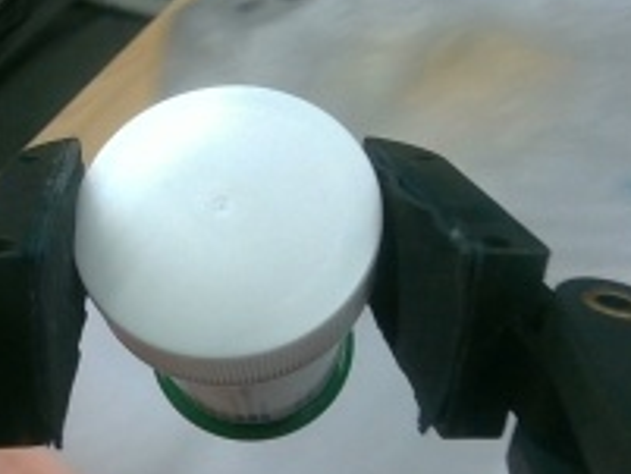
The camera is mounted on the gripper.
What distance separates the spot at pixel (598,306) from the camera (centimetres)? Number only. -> 8.0
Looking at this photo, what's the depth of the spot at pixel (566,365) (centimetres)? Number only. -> 7.3
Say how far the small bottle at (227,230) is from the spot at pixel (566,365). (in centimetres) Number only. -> 4.1
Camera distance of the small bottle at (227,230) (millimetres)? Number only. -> 87
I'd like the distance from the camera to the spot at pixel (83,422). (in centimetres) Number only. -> 31.1
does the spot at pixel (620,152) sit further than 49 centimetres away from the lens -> No.
